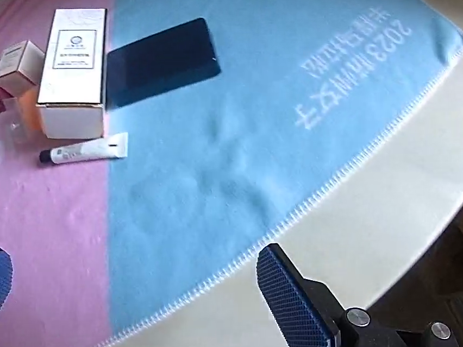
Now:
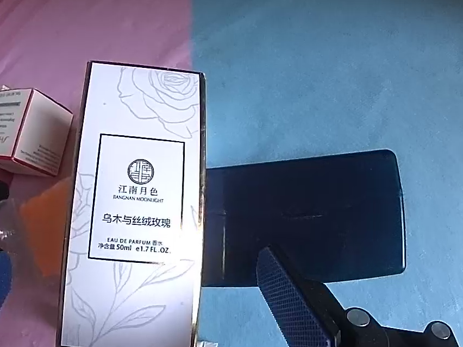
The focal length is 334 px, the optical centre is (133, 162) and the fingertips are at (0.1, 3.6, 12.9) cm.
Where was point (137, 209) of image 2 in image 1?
[74, 51]
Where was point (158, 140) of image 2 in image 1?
[84, 29]
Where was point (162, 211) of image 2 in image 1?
[85, 51]
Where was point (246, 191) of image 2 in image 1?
[132, 52]
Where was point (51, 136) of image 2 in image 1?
[39, 65]
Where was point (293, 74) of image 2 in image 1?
[165, 10]
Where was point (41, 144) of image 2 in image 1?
[32, 69]
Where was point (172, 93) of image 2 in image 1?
[91, 15]
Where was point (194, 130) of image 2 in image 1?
[101, 25]
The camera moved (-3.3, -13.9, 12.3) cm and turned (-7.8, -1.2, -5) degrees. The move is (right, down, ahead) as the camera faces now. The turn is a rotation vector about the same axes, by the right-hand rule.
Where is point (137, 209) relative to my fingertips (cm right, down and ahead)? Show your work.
Match in image 1: (74, 51)
Lens distortion: small
Without the rotation = (74, 51) rotated by (7.8, 1.2, 5) degrees = (90, -7)
Shift in y = -7 - 209 = -216 px
Pixels from centre = -7 - 162 = -169 px
Depth = (focal length × move down - pixels from centre × move ahead) / shift = (334 × (-13.9) - (-169) × 12.3) / (-216) = (-4642.6 - (-2078.7)) / (-216) = -2563.9 / (-216) = 11.9 cm
Right of the camera = (x - centre x) × depth / focal length = (137 - 133) × 11.9 / 334 = 0.1 cm
Down from the camera = (y - centre y) × depth / focal length = (209 - 162) × 11.9 / 334 = 1.7 cm
Offset = (right, down, depth) - fingertips = (0.1, 1.7, 11.9) - (0.1, 3.6, 12.9) = (0.0, -1.9, -1.0) cm
Would closing now pinch that exact spot? no
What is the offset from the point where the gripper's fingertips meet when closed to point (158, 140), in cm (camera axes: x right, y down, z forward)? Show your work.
Match in image 1: (84, 29)
Lens distortion: too large to triangulate
Estimated depth ≈ 12.0 cm
Right of the camera = (x - centre x) × depth / focal length = (158 - 133) × 12.0 / 334 = 0.9 cm
Down from the camera = (y - centre y) × depth / focal length = (140 - 162) × 12.0 / 334 = -0.8 cm
Offset = (right, down, depth) - fingertips = (0.9, -0.8, 12.0) - (0.1, 3.6, 12.9) = (0.8, -4.4, -0.9) cm
Would closing now pinch that exact spot? no
